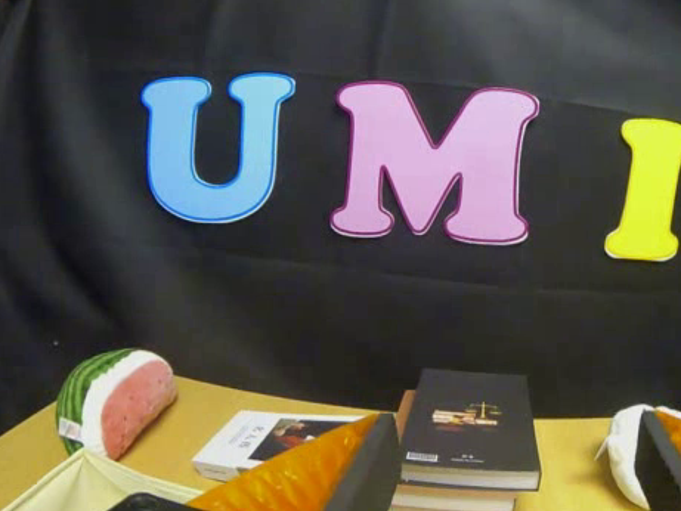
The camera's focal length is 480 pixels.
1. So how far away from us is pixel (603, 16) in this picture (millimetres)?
738 millimetres
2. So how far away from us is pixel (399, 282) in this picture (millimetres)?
915 millimetres
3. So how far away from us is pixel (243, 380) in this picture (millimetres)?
1016 millimetres
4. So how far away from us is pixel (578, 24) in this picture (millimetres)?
753 millimetres
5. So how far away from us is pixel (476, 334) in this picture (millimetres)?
905 millimetres
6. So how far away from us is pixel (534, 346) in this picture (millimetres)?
889 millimetres
